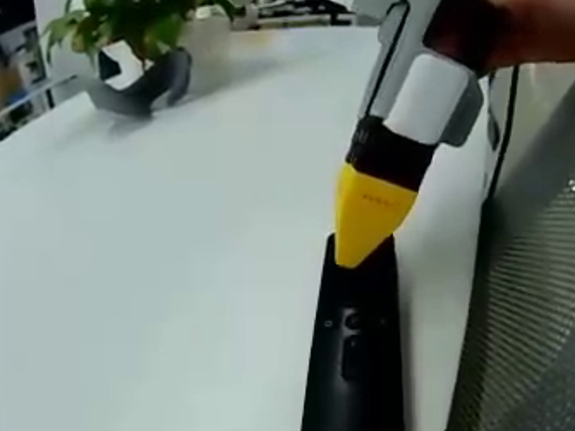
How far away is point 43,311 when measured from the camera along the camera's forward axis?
0.208 meters

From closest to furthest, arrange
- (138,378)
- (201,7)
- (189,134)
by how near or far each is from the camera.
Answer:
(138,378) < (189,134) < (201,7)

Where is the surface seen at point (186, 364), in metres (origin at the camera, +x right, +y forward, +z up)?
(-0.052, 0.163, -0.070)

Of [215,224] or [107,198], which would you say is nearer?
[215,224]

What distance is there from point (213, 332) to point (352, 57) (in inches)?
26.00

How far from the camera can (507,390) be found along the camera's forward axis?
12.0 cm

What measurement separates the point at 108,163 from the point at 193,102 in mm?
191

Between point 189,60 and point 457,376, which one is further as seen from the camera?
point 189,60

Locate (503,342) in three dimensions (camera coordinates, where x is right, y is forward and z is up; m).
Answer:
(0.100, 0.140, -0.058)

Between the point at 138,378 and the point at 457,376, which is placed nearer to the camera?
the point at 457,376

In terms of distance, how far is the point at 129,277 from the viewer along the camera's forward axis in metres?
0.222

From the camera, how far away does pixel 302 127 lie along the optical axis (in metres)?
0.380

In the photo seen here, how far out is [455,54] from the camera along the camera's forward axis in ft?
0.324

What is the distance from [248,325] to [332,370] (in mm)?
67

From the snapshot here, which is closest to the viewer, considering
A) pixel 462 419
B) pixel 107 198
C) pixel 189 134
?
pixel 462 419

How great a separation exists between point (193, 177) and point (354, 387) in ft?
0.825

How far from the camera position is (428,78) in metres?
0.103

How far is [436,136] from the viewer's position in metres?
0.113

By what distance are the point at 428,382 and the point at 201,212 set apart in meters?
0.199

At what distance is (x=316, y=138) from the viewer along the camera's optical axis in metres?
0.353

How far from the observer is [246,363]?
6.27 inches

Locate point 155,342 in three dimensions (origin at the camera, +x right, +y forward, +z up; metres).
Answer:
(-0.073, 0.176, -0.064)

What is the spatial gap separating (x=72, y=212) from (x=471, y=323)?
1.138ft
